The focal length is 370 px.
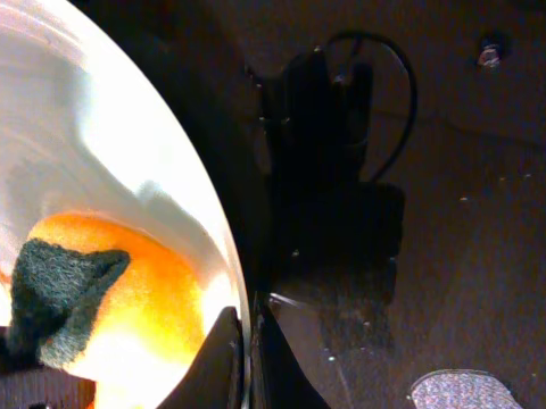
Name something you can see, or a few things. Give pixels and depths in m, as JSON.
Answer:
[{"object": "sponge", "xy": [102, 289], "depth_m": 0.089}]

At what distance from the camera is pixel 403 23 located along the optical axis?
0.292ft

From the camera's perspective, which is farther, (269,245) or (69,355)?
(269,245)

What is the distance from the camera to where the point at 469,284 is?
105 mm

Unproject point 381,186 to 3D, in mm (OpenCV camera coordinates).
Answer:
(28, -5, 100)

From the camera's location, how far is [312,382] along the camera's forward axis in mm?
117

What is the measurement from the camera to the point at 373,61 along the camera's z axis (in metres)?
0.09

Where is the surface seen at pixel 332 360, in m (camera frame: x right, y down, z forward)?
(0.018, 0.048, 0.115)

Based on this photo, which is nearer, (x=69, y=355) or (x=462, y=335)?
(x=69, y=355)

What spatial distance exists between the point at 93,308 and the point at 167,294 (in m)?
0.02

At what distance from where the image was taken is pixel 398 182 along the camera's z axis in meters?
0.10

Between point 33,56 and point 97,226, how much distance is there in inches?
2.05

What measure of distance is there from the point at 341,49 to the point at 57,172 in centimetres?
8.9

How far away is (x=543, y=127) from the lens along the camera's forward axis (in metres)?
0.09

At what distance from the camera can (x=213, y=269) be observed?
10.5 cm

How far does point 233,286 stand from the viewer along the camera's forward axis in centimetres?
10.4
